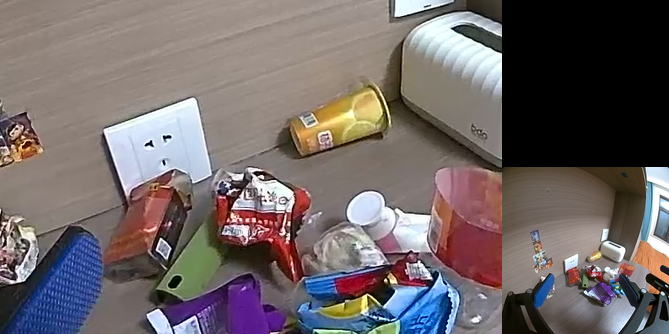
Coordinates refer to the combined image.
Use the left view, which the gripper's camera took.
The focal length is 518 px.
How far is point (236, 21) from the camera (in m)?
0.43
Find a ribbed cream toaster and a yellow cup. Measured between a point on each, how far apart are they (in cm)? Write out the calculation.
Ribbed cream toaster: pixel (490, 88), depth ≈ 43.3 cm
Yellow cup: pixel (340, 119), depth ≈ 48.6 cm
Difference in the image plane ≈ 13.2 cm
Depth difference = 48.6 - 43.3 = 5.3 cm
Distance = √(difference in the image plane² + depth difference²) = √(13.2² + 5.3²) = 14.2 cm
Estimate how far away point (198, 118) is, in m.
0.45
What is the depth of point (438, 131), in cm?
51.9
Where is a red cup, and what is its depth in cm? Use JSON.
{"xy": [477, 227], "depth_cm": 27.2}
